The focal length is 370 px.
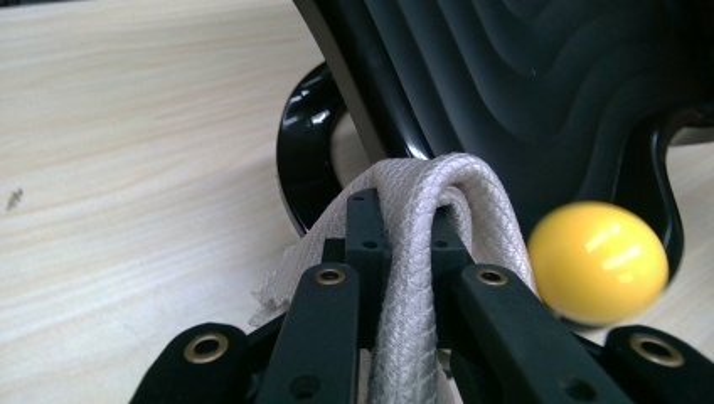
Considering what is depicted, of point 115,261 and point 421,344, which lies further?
point 115,261

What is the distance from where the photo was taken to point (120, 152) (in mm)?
256

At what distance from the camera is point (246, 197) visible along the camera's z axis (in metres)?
0.250

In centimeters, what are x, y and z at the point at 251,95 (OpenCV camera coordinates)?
(-8.7, -9.0, 30.5)

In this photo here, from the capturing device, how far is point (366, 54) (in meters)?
0.125

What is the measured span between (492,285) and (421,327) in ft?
0.055

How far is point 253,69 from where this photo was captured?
32.2 cm

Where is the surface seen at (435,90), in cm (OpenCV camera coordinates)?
(3.0, -4.3, 14.0)

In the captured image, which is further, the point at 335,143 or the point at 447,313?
the point at 335,143

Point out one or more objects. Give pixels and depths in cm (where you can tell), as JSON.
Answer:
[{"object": "white woven cloth", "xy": [438, 194], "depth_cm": 9.4}, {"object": "yellow ball", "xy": [596, 260]}]

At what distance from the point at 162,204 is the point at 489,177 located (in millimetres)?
214

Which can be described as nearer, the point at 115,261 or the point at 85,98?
the point at 115,261

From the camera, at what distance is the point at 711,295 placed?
26.0 centimetres

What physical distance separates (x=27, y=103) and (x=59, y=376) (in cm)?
20.6

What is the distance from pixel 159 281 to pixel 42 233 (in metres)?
0.079

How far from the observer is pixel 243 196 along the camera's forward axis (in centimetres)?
25.0

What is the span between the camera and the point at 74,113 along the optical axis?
0.883 ft

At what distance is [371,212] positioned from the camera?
0.322ft
